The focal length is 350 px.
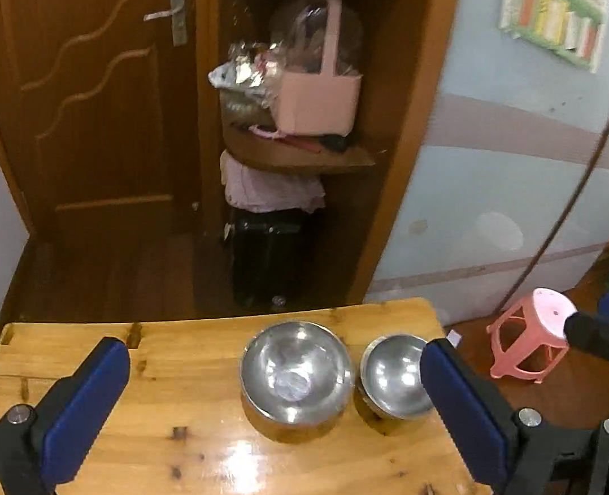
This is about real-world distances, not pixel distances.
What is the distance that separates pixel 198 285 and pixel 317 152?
2.649ft

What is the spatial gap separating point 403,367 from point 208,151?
1.065m

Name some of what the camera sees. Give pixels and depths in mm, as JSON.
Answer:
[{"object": "wooden table", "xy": [172, 453], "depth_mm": 317}]

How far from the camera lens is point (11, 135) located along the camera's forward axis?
91.4 cm

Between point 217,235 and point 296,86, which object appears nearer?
point 296,86

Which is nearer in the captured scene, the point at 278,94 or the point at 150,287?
the point at 278,94

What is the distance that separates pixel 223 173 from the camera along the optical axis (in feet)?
3.589

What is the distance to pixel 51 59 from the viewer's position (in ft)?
2.599

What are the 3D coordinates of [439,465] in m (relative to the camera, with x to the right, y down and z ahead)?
(0.170, 0.263, 0.339)

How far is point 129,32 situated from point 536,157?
1231 millimetres

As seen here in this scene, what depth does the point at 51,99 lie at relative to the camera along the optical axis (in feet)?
2.918

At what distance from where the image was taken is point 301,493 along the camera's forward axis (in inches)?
12.12

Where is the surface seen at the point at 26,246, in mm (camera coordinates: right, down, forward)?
(-1233, 1, 1187)

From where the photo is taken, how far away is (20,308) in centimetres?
104.7

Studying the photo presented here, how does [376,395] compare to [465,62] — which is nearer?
[376,395]

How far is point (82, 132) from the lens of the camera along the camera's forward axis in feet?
3.349

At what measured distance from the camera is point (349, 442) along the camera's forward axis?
357 millimetres

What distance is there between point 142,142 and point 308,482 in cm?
119.1
